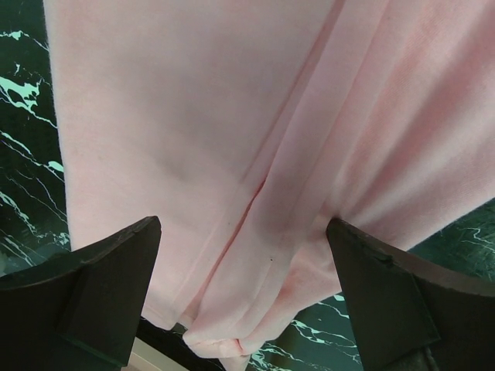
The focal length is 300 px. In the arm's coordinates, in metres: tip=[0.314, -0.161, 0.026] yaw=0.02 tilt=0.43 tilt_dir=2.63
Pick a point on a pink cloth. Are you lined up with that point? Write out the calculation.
Pink cloth: at (246, 123)
Spot straight below the gripper: (251, 215)
Error right in the picture ≈ -0.006 m
Error up in the picture ≈ 0.047 m
Picture right, in the arm's axes = (cos(yaw), sin(yaw)) = (cos(0.02), sin(0.02)) = (1.000, 0.020)
Picture up, in the arm's axes = (-sin(yaw), cos(yaw)) = (-0.020, 1.000)
Move = error right × picture right + error up × picture up = -0.006 × (1.000, 0.020) + 0.047 × (-0.020, 1.000) = (-0.007, 0.047) m
New position = tip + move = (0.314, -0.161) + (-0.007, 0.047) = (0.307, -0.114) m
Length of the move = √((-0.007)² + 0.047²) = 0.048 m
Lined up (within 0.02 m)? 0.048 ≥ 0.02, so no
